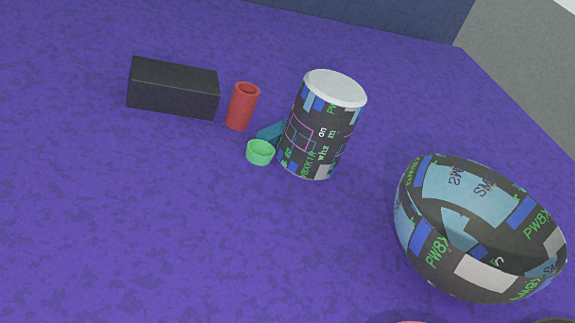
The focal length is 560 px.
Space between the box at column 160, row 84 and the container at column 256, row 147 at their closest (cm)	5.9 cm
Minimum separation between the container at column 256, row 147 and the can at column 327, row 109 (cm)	0.5 cm
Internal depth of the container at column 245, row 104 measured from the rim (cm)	4.6 cm
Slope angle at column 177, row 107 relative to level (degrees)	90°
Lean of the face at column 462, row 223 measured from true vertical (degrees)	42°
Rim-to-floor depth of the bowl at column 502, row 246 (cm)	8.3 cm
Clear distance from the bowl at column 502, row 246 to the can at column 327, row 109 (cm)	7.5 cm
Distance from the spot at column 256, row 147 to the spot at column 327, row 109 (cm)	11.2 cm
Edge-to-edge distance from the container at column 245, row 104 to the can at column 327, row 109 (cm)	4.4 cm
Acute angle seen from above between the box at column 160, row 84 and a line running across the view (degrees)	11°
